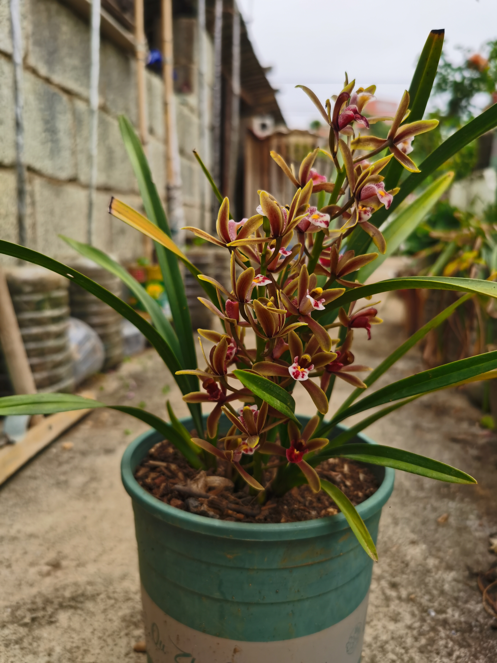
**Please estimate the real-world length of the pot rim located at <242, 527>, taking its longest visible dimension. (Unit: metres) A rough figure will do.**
0.21

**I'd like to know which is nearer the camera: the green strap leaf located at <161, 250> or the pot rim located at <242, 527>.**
pot rim

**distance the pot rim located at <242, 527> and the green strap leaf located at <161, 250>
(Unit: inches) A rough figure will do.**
12

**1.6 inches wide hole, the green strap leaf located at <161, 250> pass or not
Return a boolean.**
True

